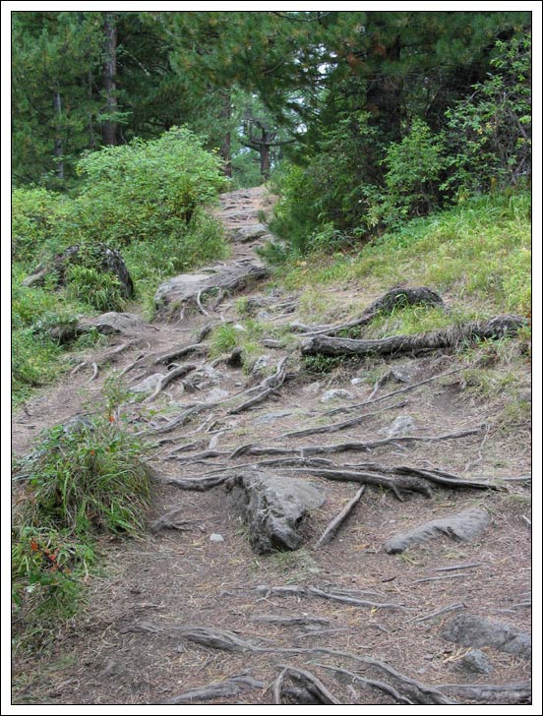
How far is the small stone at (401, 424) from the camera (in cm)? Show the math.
Edges: (387, 428), (413, 428)
Physical size ≈ 20.5 cm
Size in the image = 413 - 387 = 26 px
Focal length ≈ 690 px
Distance from the camera = focal length × physical size / size in the image = 690 × 20.5 / 26 = 544.0 cm
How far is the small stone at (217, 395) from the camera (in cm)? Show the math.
Edges: (206, 396), (228, 396)
Physical size ≈ 22.2 cm
Size in the image = 228 - 206 = 22 px
Distance from the camera = focal length × physical size / size in the image = 690 × 22.2 / 22 = 696.3 cm
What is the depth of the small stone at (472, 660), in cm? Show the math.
Edges: (457, 664), (490, 664)
Physical size ≈ 14.0 cm
Size in the image = 490 - 457 = 33 px
Distance from the camera = focal length × physical size / size in the image = 690 × 14.0 / 33 = 292.7 cm
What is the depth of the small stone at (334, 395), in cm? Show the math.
Edges: (320, 399), (352, 395)
Physical size ≈ 28.9 cm
Size in the image = √((352 - 320)² + (399 - 395)²) = 32 px
Distance from the camera = focal length × physical size / size in the image = 690 × 28.9 / 32 = 623.2 cm
